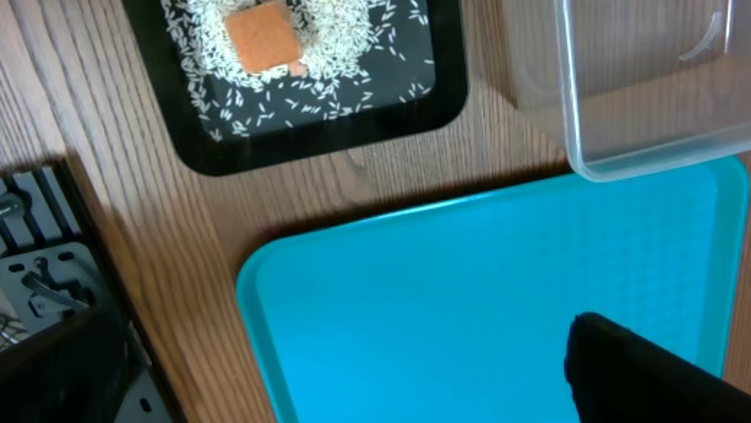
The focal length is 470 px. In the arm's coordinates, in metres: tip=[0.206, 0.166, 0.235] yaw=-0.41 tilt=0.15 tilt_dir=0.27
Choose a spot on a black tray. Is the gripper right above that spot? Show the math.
Black tray: pixel (233, 155)
Where the gripper would land: (305, 87)
Error right in the picture ≈ -0.051 m
Error up in the picture ≈ -0.046 m
Picture right, in the arm's axes = (cos(yaw), sin(yaw)) = (cos(-0.41), sin(-0.41)) = (0.917, -0.399)
Picture up, in the arm's axes = (-sin(yaw), cos(yaw)) = (0.399, 0.917)
Move = error right × picture right + error up × picture up = -0.051 × (0.917, -0.399) + (-0.046) × (0.399, 0.917) = (-0.065, -0.022) m
Goal = tip + move = (0.206, 0.166) + (-0.065, -0.022) = (0.141, 0.144) m
Distance to move = √((-0.065)² + (-0.022)²) = 0.069 m
Lined up (within 0.02 m)? 0.069 ≥ 0.02, so no
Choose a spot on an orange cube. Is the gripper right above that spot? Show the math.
Orange cube: pixel (259, 26)
Where the gripper would land: (305, 87)
Error right in the picture ≈ -0.028 m
Error up in the picture ≈ 0.041 m
Picture right, in the arm's axes = (cos(yaw), sin(yaw)) = (cos(-0.41), sin(-0.41)) = (0.917, -0.399)
Picture up, in the arm's axes = (-sin(yaw), cos(yaw)) = (0.399, 0.917)
Move = error right × picture right + error up × picture up = -0.028 × (0.917, -0.399) + 0.041 × (0.399, 0.917) = (-0.009, 0.049) m
Goal = tip + move = (0.206, 0.166) + (-0.009, 0.049) = (0.197, 0.215) m
Distance to move = √((-0.009)² + 0.049²) = 0.050 m
Lined up (within 0.02 m)? 0.050 ≥ 0.02, so no
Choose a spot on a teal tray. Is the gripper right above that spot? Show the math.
Teal tray: pixel (410, 306)
Where the gripper would land: (305, 87)
Error right in the picture ≈ 0.084 m
Error up in the picture ≈ -0.187 m
Picture right, in the arm's axes = (cos(yaw), sin(yaw)) = (cos(-0.41), sin(-0.41)) = (0.917, -0.399)
Picture up, in the arm's axes = (-sin(yaw), cos(yaw)) = (0.399, 0.917)
Move = error right × picture right + error up × picture up = 0.084 × (0.917, -0.399) + (-0.187) × (0.399, 0.917) = (0.002, -0.205) m
Goal = tip + move = (0.206, 0.166) + (0.002, -0.205) = (0.208, -0.039) m
Distance to move = √(0.002² + (-0.205)²) = 0.205 m
Lined up (within 0.02 m)? 0.205 ≥ 0.02, so no
